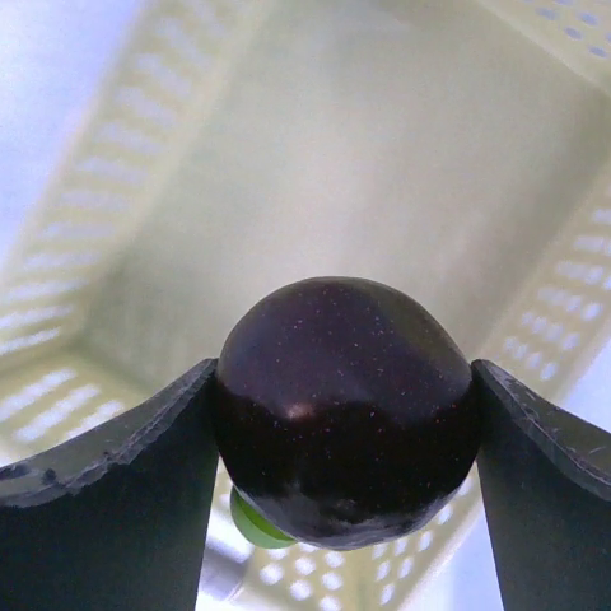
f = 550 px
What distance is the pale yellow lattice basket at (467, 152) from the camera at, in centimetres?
The distance from the camera to the pale yellow lattice basket at (467, 152) is 27.7 centimetres.
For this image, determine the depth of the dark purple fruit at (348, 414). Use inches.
The dark purple fruit at (348, 414) appears at a camera distance of 4.3 inches.
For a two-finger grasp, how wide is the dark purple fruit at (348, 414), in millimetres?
To fit around the dark purple fruit at (348, 414), the fingers should spread 59 millimetres.
